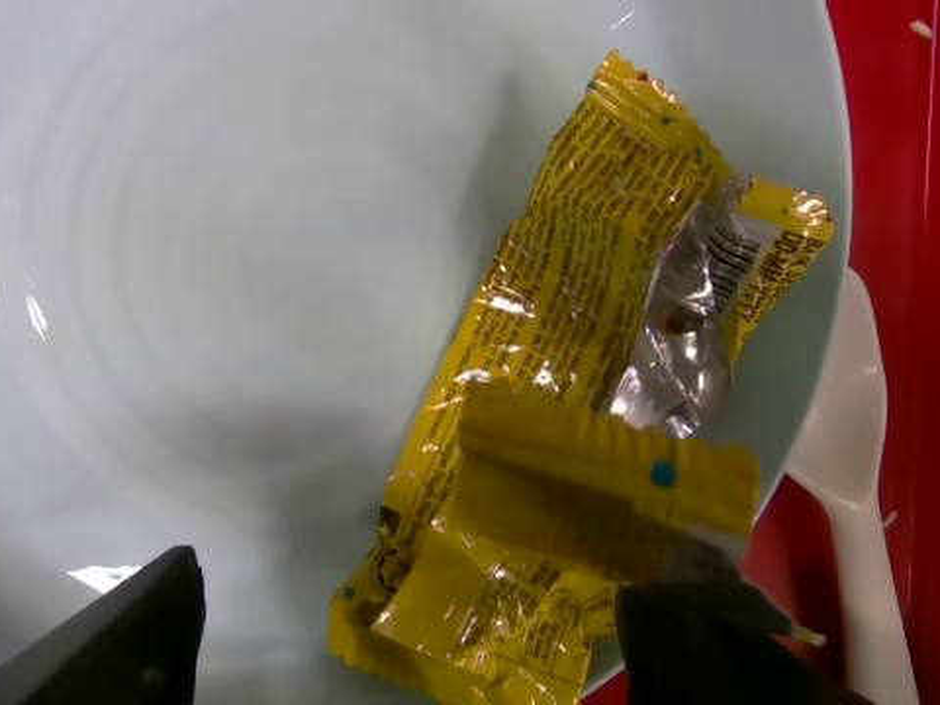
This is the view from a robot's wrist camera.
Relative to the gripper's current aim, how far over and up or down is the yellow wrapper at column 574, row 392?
28 mm right, then 18 mm up
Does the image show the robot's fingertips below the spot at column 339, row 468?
yes
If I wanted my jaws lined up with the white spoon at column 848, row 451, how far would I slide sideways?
96 mm right
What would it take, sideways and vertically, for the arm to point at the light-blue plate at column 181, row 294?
40 mm left, then 33 mm up
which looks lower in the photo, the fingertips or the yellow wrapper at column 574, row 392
the fingertips
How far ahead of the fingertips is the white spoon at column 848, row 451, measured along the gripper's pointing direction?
45 mm
